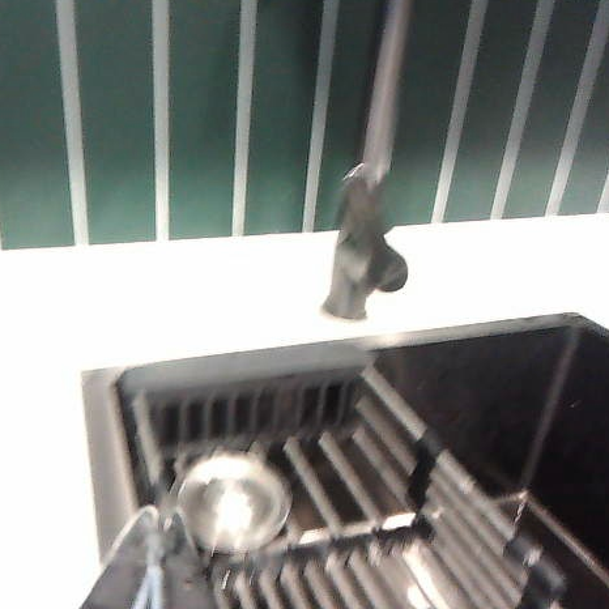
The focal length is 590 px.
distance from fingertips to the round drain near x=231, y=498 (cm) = 34.3
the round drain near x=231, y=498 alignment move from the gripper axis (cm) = 1.6 right, 25.0 down
